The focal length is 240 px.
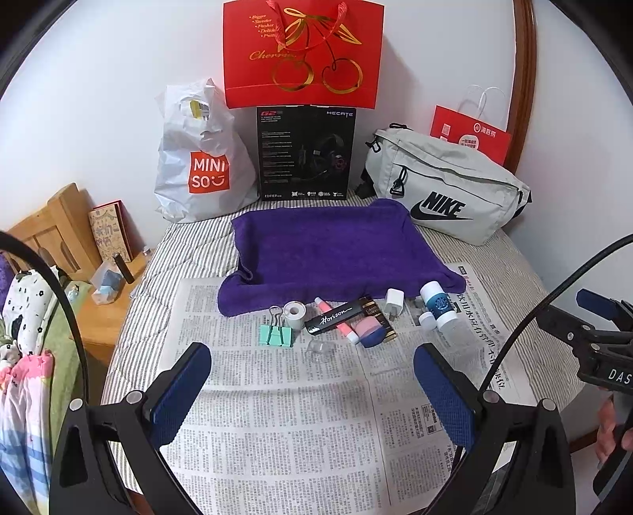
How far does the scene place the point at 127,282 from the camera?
588mm

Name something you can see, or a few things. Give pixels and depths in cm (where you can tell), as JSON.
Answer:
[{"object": "slatted wooden headboard", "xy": [48, 234]}, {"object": "plain white wall", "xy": [99, 79]}, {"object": "light wooden bedside table", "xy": [107, 313], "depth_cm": 51.0}, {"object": "striped bed", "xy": [190, 254], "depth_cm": 43.5}]

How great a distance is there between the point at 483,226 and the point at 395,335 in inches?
13.96

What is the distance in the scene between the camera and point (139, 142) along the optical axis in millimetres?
475

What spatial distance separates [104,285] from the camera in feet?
1.710

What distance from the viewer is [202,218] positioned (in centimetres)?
50.0

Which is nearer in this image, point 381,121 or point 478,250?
point 478,250

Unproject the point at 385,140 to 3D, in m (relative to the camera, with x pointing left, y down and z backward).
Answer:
(-0.158, -0.290, -0.452)

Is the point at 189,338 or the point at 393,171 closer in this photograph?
the point at 189,338

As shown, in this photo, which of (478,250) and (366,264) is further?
(478,250)

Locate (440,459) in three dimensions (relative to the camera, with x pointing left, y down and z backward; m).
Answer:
(-0.149, 0.215, -0.194)

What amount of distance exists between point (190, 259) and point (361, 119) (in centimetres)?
51.4

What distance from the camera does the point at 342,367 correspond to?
285 millimetres

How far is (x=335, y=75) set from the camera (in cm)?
35.4

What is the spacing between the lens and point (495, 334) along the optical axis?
30.5cm

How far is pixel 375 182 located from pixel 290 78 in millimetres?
314

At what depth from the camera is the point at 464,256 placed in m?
0.453

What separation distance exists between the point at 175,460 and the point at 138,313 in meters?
0.246
